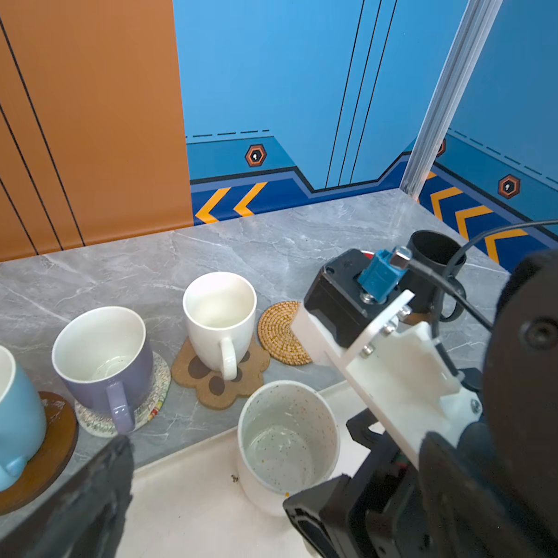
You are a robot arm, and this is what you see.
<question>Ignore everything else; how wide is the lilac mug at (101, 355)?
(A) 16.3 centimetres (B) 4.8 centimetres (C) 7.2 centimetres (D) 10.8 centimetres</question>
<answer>D</answer>
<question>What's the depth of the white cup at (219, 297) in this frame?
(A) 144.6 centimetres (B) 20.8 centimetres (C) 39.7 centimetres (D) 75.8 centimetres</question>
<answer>C</answer>
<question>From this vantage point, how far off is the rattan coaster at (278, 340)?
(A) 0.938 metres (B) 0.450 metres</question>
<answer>B</answer>
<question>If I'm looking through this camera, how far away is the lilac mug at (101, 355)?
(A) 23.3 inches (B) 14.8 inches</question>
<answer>B</answer>
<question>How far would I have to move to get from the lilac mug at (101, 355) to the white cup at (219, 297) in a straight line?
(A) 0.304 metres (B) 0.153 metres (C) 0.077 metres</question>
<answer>B</answer>
